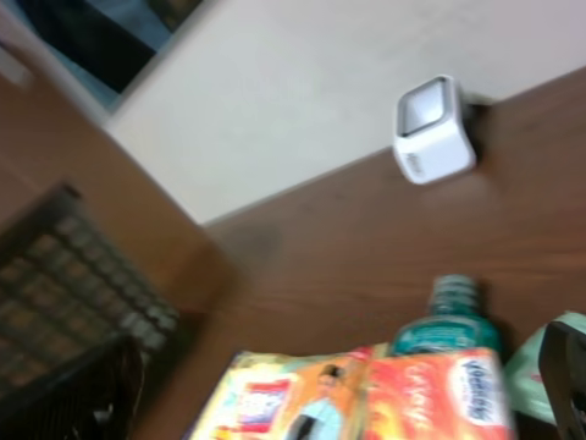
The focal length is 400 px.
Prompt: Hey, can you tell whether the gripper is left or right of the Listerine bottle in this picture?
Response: left

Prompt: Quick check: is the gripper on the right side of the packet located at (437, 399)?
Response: no

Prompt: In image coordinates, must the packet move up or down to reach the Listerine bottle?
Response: up

